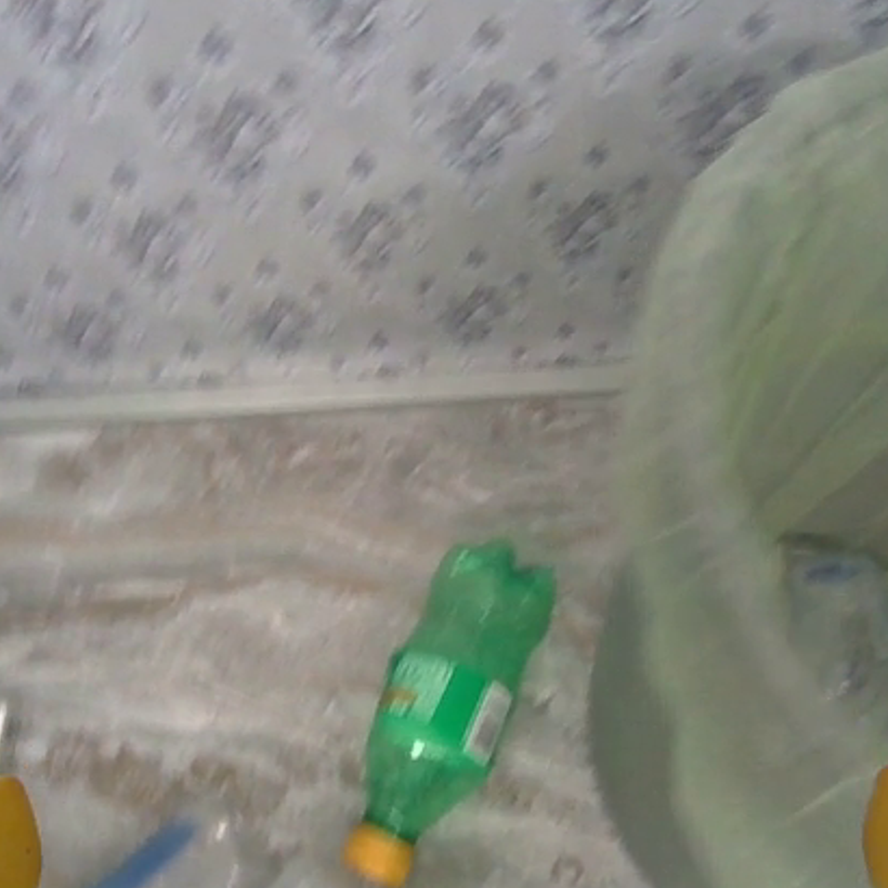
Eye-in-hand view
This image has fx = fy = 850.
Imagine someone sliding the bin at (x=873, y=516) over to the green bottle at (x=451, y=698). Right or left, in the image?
left
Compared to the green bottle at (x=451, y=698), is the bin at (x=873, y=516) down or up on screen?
up
